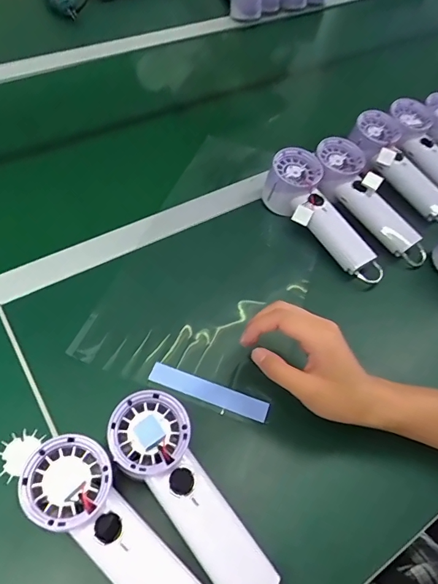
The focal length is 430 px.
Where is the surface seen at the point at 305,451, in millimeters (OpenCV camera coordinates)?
(80, 149, 404)

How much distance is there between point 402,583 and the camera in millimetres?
427

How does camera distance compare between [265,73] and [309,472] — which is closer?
[309,472]

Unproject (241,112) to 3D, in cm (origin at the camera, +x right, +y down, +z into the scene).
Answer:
(6.8, -54.4, 131.1)

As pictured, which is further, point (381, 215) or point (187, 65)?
point (187, 65)

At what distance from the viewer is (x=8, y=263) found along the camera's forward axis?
660mm

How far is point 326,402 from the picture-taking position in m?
0.36

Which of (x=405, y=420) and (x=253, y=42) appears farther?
(x=253, y=42)

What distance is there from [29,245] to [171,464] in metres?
0.46

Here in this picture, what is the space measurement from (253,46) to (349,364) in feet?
3.02

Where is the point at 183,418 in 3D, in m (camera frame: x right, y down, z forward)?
(-0.029, 0.102, 0.347)

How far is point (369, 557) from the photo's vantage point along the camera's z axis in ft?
1.16

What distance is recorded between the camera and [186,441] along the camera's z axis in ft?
1.11

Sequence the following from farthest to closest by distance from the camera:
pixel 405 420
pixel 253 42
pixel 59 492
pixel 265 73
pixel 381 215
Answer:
pixel 265 73 > pixel 253 42 > pixel 381 215 > pixel 405 420 > pixel 59 492

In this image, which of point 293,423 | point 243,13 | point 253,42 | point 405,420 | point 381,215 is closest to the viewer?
point 405,420

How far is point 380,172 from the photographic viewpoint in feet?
1.93

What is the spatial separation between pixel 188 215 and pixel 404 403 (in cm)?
33.2

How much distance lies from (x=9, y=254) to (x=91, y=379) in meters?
0.34

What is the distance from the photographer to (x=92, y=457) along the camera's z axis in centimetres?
33.0

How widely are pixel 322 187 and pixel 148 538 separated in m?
0.43

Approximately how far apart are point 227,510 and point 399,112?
56.9cm

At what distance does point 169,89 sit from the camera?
1301 mm

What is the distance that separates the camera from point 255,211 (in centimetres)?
55.3
